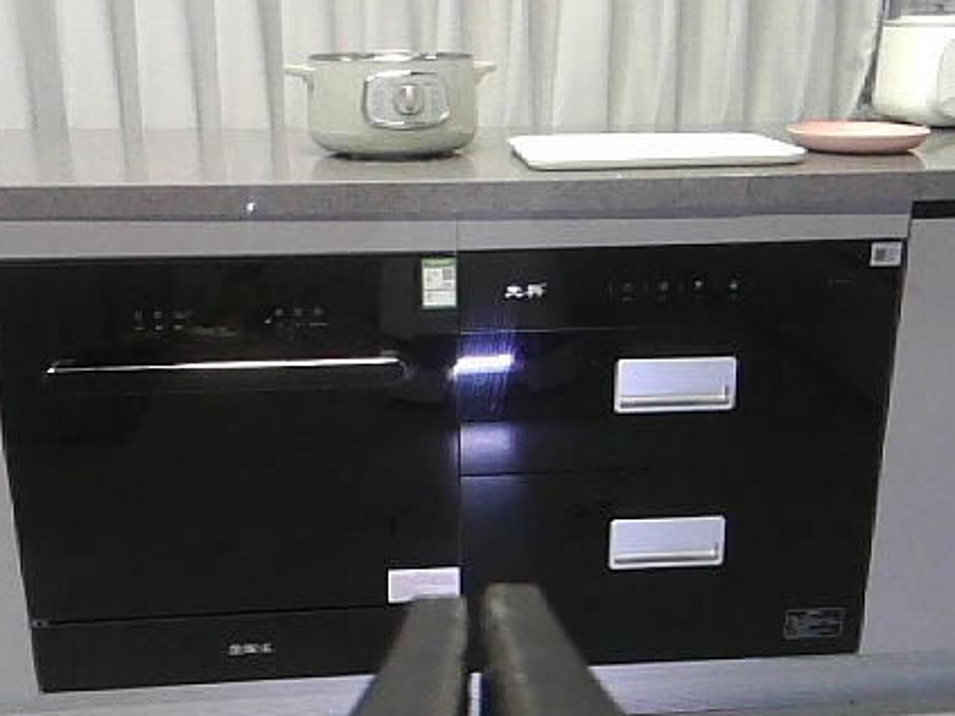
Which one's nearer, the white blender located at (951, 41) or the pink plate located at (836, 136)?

the pink plate

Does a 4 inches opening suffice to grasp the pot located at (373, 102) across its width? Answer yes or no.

no

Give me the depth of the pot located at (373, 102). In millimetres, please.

approximately 1501 millimetres

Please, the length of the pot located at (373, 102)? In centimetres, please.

approximately 23.3 centimetres

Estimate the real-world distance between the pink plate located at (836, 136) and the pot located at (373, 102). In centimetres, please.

approximately 64.0 centimetres

